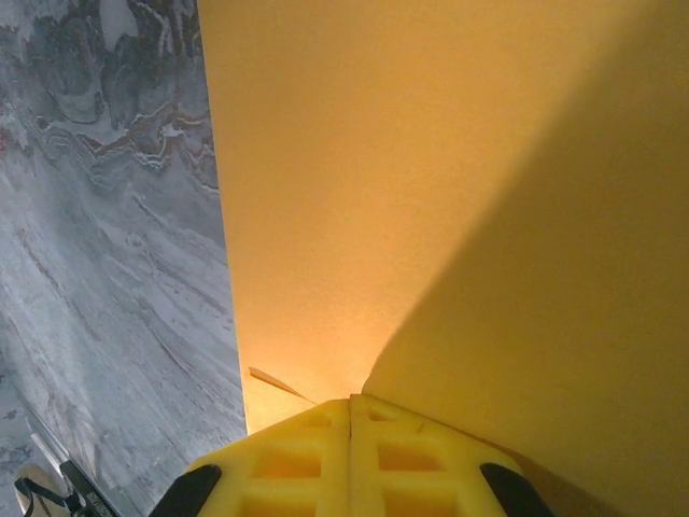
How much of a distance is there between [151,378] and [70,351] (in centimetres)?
13.4

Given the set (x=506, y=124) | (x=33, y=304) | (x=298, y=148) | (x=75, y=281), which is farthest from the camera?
(x=33, y=304)

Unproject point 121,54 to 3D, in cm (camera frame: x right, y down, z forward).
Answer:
(-6.5, -5.9, 12.0)

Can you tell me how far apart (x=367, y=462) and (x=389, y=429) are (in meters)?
0.01

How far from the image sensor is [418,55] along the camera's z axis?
0.06m

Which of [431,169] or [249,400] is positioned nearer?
[431,169]

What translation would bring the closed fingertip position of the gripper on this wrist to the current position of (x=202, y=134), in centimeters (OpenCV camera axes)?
(-3.7, -6.6, 1.1)

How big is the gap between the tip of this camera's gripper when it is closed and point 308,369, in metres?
0.01

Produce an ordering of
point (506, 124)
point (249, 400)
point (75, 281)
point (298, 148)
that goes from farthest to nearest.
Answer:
point (75, 281), point (249, 400), point (298, 148), point (506, 124)

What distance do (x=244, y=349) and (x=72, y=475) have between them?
40.3 cm

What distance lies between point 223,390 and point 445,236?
102 millimetres

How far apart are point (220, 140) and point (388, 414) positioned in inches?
2.78

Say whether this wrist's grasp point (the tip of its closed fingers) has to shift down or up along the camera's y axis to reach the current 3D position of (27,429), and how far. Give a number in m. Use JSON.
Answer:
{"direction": "down", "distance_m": 0.198}

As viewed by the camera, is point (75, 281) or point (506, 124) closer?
point (506, 124)

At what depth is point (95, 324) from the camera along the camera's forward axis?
21.6 centimetres

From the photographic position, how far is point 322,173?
7.9 centimetres

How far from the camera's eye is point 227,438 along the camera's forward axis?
147 millimetres

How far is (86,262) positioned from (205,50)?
0.15m

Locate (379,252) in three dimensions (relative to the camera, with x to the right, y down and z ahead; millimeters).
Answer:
(6, -1, 76)

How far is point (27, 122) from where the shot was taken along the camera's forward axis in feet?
0.64

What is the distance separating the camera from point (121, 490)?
0.30m

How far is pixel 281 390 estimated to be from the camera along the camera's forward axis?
0.11 m

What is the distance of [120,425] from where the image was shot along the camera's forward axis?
9.57 inches

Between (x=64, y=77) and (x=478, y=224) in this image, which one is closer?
(x=478, y=224)

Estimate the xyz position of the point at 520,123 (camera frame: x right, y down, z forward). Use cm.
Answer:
(2.3, -1.8, 5.5)

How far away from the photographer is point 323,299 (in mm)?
89

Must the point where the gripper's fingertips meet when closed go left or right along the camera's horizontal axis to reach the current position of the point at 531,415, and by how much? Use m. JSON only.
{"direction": "right", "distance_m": 0.028}
